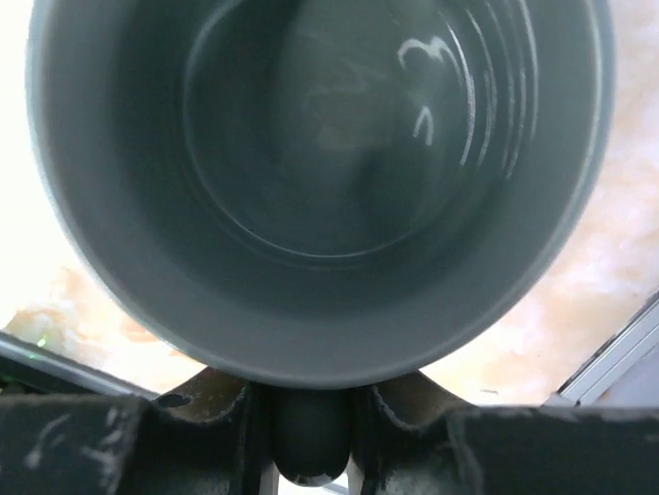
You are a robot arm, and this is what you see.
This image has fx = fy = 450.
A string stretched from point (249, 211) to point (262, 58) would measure 0.050m.
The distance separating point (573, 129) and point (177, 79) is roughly 0.101m.
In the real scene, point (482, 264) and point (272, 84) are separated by 0.096m, point to point.
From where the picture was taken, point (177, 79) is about 0.125m away.
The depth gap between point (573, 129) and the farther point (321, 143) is 0.075m.
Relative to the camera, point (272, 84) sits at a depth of 0.148m.
